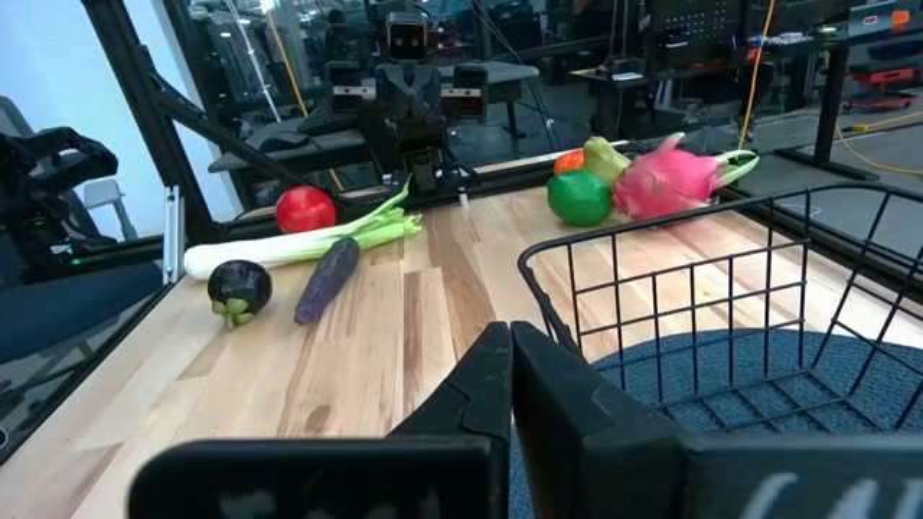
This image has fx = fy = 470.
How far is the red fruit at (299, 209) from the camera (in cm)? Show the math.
Actual size ≈ 7.8 cm
Opposite edges: (276, 213), (332, 204)
Apparent size = √((332 − 276)² + (213 − 204)²) = 57 px
Depth = focal length × actual size ÷ apparent size = 470 × 7.8 ÷ 57 = 64.3 cm
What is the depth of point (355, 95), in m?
0.55
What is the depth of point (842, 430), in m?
0.27
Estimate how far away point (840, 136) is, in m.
3.32
